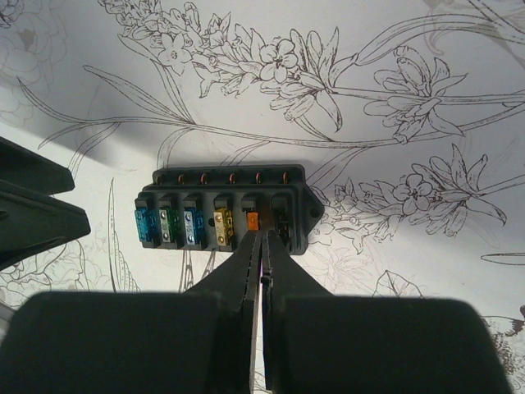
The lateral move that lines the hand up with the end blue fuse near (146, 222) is 6.1cm left.
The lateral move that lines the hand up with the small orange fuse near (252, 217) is 0.1cm left.
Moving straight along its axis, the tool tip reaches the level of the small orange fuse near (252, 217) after 1.7cm.
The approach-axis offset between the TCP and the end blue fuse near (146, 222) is 2.5cm.
